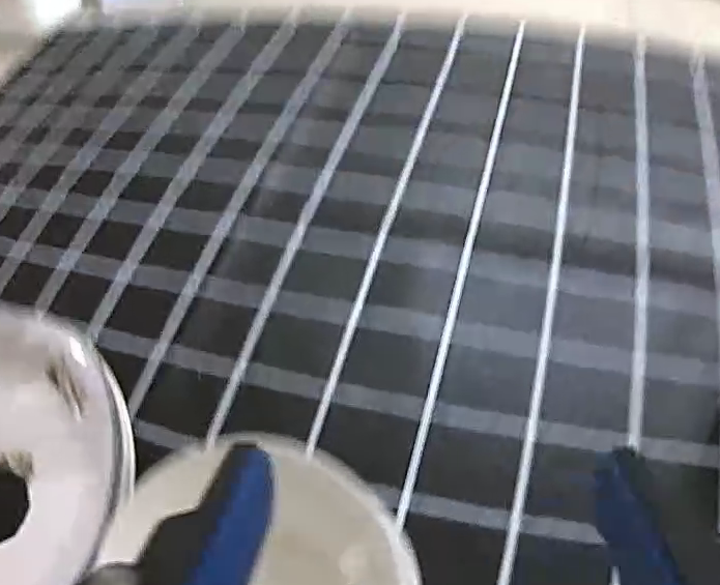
Not the pixel distance, the real one: how far is the spot at pixel x=166, y=240 from the spot at pixel x=288, y=47? Report lengths in m. Answer in JSON.

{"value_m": 0.222}

Say which is more distant from the camera: the spot at pixel x=436, y=106 or the spot at pixel x=713, y=375. Answer in JSON.

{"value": "spot at pixel x=436, y=106"}

Looking at this photo, is the spot at pixel x=166, y=240 or the spot at pixel x=416, y=401 farther from where the picture was taken? Answer in JSON.

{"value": "spot at pixel x=166, y=240"}

What distance is the spot at pixel x=13, y=282 from the camera at? Report lengths in m. Answer in JSON.

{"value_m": 0.390}

Quick one: depth of the spot at pixel x=655, y=95? Report lengths in m. Answer in JSON.

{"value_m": 0.430}

What's the depth to the spot at pixel x=288, y=47? Report lengths in m. Answer in JSON.

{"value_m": 0.514}

